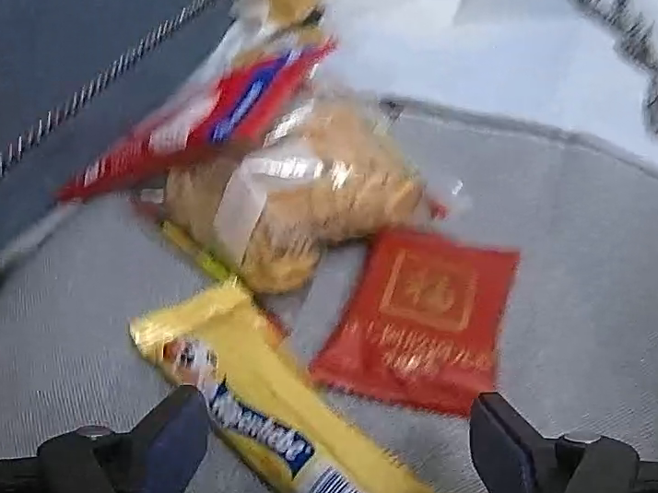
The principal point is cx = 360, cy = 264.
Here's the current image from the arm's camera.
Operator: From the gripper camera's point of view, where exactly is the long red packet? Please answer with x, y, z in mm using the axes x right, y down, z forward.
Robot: (-45, -43, 232)
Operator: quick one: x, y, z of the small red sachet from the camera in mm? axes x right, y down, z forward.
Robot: (27, 23, 216)
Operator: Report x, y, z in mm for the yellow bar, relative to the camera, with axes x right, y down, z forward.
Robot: (-13, 48, 175)
